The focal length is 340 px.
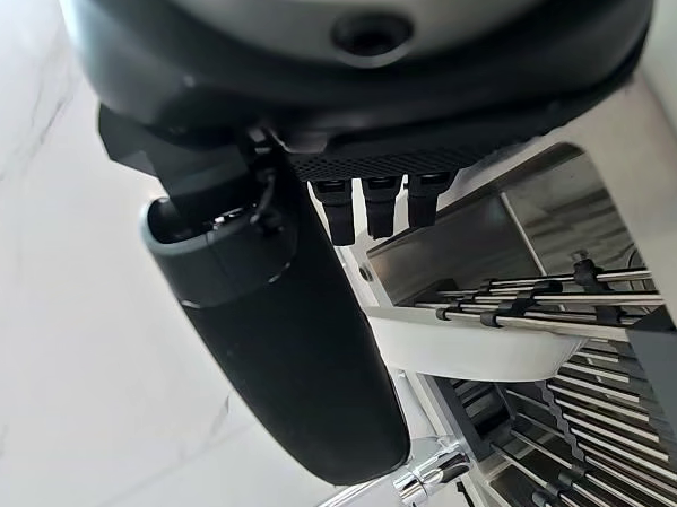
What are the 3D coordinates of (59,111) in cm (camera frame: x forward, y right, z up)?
(51.2, -42.0, 21.4)

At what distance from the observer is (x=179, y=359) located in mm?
498

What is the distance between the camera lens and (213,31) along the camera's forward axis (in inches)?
1.60

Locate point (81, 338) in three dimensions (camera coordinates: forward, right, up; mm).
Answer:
(480, -367, -122)

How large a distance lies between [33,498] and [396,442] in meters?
0.64

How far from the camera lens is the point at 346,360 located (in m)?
0.06

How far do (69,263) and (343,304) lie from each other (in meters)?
0.58

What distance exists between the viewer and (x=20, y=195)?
0.49 metres

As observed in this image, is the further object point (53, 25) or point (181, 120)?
point (53, 25)

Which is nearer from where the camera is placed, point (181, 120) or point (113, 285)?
point (181, 120)

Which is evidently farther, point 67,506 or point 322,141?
point 67,506

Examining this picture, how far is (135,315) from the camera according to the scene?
0.49 m

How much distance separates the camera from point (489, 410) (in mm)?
388

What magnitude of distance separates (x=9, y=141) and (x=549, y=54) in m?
0.69

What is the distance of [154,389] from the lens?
19.20 inches

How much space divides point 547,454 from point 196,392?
1.471 ft

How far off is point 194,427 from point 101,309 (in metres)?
0.22

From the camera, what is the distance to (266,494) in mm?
495

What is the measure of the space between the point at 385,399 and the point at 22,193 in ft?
2.11

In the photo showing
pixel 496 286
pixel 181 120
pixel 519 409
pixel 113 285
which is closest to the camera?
pixel 181 120

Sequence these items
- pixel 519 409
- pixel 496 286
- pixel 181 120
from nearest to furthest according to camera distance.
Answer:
pixel 181 120 < pixel 496 286 < pixel 519 409

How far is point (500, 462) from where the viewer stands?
380mm

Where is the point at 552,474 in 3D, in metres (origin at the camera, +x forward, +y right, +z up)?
(0.311, 0.200, -0.208)
